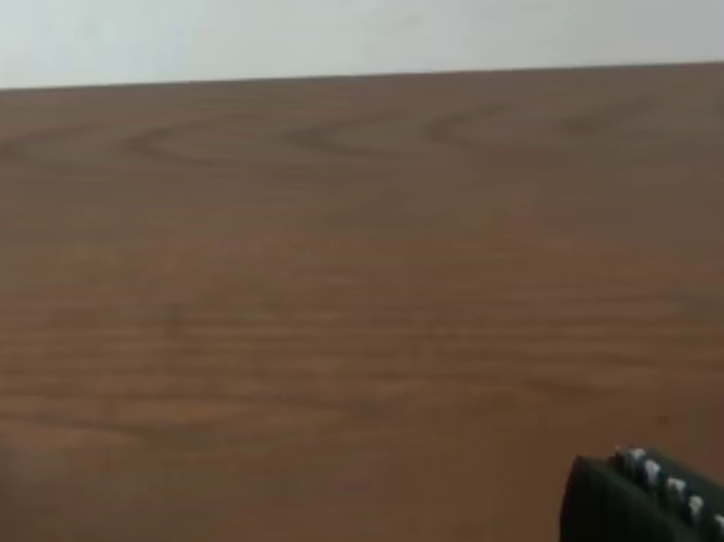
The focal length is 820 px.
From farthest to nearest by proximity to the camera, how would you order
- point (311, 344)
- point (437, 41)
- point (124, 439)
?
point (437, 41), point (311, 344), point (124, 439)

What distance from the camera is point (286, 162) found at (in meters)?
0.516

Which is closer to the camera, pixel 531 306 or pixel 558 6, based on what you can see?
pixel 531 306

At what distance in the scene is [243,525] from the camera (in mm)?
295

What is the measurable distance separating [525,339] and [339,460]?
0.400ft

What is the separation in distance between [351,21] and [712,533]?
0.576 m

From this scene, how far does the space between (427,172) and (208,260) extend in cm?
17.0

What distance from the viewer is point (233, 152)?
1.709ft

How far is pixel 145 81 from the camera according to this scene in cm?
59.2

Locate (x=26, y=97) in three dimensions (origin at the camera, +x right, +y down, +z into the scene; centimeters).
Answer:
(-24.2, -12.6, 55.4)

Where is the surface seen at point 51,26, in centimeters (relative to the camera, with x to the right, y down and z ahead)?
(-22.0, -17.5, 54.5)

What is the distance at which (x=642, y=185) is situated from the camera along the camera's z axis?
0.544 meters

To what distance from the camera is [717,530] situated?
86 millimetres

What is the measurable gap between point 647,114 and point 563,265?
9.24 inches

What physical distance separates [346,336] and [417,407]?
0.165 ft

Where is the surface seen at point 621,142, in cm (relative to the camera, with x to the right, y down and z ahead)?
(17.1, -8.9, 59.4)

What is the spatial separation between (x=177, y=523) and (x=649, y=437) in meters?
0.194

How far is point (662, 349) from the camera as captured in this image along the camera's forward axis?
412 millimetres

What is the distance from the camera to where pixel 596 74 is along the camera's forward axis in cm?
70.0

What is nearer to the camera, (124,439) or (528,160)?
(124,439)

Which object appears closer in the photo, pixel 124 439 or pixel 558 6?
pixel 124 439

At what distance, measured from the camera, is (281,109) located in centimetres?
57.9

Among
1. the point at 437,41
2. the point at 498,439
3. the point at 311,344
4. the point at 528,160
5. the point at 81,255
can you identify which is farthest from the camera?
the point at 437,41
